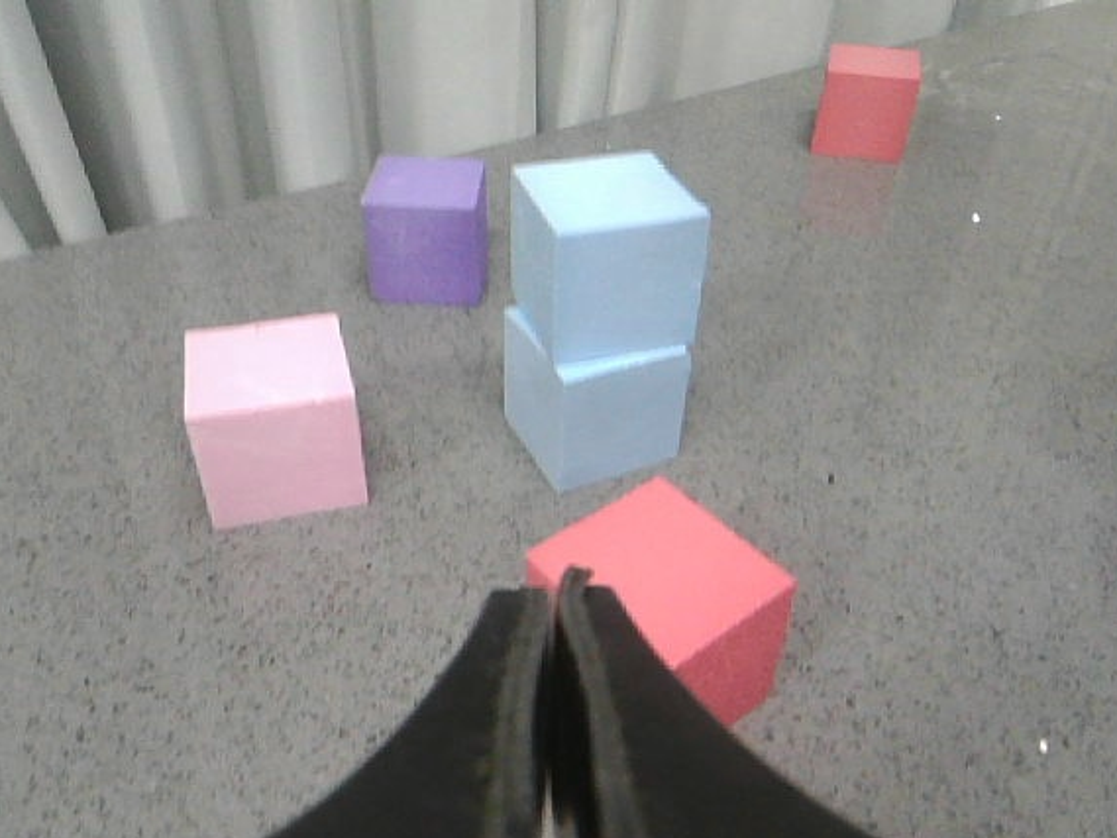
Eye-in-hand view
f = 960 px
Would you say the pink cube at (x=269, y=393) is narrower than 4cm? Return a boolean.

False

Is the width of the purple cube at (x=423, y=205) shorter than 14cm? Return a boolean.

True

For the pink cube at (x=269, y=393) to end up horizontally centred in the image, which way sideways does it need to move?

Right.

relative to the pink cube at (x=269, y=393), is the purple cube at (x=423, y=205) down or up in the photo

Up.

